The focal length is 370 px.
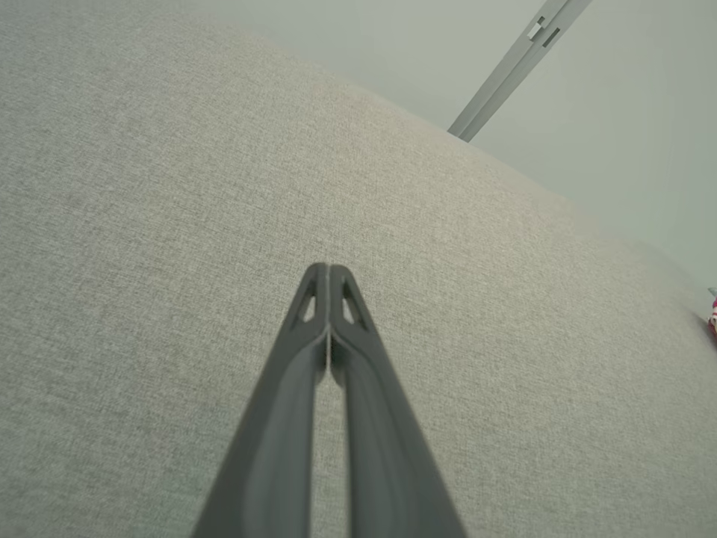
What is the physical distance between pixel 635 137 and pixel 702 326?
18.51 inches

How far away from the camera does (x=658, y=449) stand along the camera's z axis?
0.906 ft

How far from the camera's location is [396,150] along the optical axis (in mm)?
334

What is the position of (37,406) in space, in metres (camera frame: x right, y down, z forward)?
(-0.117, 0.051, 0.119)

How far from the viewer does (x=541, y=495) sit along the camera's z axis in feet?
0.69

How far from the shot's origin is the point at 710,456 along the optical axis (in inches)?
12.08

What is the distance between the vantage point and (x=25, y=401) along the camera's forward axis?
117 millimetres

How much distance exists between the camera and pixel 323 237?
224 mm

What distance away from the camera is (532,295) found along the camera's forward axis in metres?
0.30

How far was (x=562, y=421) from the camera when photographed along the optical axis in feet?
0.79

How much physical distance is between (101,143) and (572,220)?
1.558 feet

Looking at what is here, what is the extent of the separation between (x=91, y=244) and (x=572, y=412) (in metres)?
0.29

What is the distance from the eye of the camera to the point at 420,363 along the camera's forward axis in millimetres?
211

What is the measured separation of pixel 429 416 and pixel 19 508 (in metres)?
0.17

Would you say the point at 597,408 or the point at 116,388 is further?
the point at 597,408

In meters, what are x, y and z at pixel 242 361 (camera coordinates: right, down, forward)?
(-0.053, 0.042, 0.163)

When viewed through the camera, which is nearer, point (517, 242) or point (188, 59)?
point (188, 59)

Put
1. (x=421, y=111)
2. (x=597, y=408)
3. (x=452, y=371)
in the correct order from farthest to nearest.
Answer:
(x=421, y=111), (x=597, y=408), (x=452, y=371)

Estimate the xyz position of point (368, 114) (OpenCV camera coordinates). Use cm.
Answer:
(1.0, -15.3, 35.8)

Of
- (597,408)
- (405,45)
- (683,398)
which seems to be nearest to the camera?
(597,408)

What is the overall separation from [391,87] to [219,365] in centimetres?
67.5

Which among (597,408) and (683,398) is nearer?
(597,408)

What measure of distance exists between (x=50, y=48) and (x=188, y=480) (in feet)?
0.91
